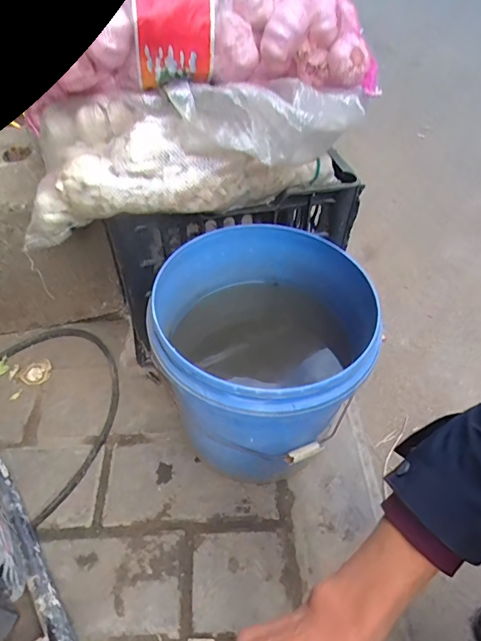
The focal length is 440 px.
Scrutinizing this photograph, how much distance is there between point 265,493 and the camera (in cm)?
61.4

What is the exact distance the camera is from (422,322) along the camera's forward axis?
107.7 centimetres

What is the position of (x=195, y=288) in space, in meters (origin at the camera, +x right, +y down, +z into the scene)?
(-0.062, -0.044, 0.606)

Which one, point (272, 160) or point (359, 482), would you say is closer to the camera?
point (272, 160)

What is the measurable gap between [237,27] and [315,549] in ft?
2.04

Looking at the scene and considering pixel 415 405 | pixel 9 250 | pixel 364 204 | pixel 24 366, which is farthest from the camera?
pixel 364 204

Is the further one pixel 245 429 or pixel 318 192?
pixel 318 192

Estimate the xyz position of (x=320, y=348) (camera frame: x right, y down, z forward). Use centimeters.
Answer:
(13.7, 4.8, 75.5)

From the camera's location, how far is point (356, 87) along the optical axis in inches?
20.42

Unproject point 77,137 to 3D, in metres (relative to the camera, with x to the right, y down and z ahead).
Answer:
(-0.191, -0.215, 0.515)

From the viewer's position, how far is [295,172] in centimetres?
56.6

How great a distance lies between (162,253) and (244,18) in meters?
0.29

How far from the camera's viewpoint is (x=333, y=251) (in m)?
0.56

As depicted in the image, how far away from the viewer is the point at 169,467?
63.8cm

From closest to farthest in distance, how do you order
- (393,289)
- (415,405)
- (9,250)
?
1. (9,250)
2. (415,405)
3. (393,289)

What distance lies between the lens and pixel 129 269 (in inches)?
23.63

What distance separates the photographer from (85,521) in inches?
23.20

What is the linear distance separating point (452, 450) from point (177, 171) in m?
0.39

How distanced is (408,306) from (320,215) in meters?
0.59

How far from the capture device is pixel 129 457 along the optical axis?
64.5cm

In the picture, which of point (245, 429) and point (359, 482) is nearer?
point (245, 429)

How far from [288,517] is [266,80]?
1.828 ft

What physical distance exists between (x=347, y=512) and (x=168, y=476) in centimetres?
25.5
